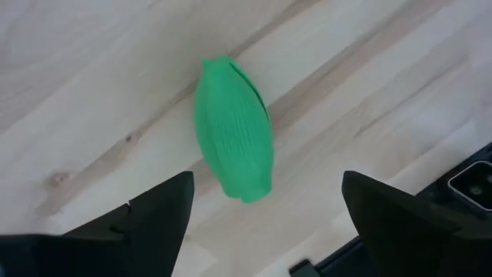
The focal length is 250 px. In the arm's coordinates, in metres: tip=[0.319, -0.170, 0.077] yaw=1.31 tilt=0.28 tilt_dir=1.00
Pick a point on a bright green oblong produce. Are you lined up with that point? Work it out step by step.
Bright green oblong produce: pixel (234, 131)
Spot straight below the gripper: (248, 147)
Gap right in the picture ≈ -0.008 m
Gap up in the picture ≈ 0.010 m
Picture right, in the arm's axes = (cos(yaw), sin(yaw)) = (cos(1.31), sin(1.31)) = (0.258, 0.966)
Picture up, in the arm's axes = (-sin(yaw), cos(yaw)) = (-0.966, 0.258)
Move = gap right · picture right + gap up · picture up = -0.008 · (0.258, 0.966) + 0.010 · (-0.966, 0.258) = (-0.012, -0.005) m
Goal = tip + move = (0.319, -0.170) + (-0.012, -0.005) = (0.307, -0.175) m
Length of the move = √((-0.012)² + (-0.005)²) = 0.013 m
Lined up (within 0.02 m)? 0.013 < 0.02, so yes
